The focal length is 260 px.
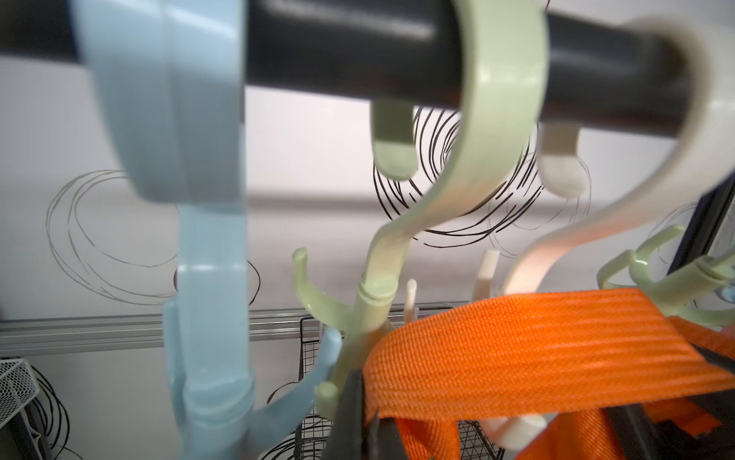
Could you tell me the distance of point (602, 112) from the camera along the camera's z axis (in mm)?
59

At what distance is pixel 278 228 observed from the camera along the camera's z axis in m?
0.385

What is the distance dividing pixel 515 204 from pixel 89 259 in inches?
25.67

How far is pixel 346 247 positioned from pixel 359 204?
6.8cm

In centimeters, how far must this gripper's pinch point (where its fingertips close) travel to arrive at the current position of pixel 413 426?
2.1

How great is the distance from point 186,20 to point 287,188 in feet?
1.120

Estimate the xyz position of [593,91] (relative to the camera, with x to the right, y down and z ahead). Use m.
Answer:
(0.049, -0.028, 0.055)

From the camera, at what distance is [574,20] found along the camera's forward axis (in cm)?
5.2

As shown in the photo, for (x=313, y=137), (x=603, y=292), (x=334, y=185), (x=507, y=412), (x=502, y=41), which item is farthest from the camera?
(x=334, y=185)

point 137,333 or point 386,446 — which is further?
point 137,333

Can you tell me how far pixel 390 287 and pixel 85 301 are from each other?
0.502 meters

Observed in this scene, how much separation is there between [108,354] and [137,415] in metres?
0.125

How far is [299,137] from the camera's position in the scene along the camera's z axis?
1.149 feet

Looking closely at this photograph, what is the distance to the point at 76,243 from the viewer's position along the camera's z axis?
0.345 metres

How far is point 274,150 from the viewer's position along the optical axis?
0.350 meters

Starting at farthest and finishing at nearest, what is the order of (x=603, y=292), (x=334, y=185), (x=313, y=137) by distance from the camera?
(x=334, y=185)
(x=313, y=137)
(x=603, y=292)

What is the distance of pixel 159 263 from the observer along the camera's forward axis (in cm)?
37.3

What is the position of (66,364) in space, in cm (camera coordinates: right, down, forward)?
(-46.2, 19.0, 39.5)

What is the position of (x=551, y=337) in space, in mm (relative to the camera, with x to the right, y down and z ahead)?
(65, 34, 90)

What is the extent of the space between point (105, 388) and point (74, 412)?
68 millimetres

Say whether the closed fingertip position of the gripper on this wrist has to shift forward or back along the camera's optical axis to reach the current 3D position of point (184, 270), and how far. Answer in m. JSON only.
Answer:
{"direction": "back", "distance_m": 0.036}

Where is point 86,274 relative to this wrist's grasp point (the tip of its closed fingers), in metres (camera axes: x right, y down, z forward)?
(-0.392, 0.004, 0.265)

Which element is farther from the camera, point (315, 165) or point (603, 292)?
point (315, 165)

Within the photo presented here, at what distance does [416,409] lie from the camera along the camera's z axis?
7.4 centimetres

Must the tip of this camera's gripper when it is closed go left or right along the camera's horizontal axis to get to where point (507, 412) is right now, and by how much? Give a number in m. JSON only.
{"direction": "right", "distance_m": 0.042}

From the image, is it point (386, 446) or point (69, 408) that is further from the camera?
point (69, 408)

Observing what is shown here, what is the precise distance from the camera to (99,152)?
31.7 cm
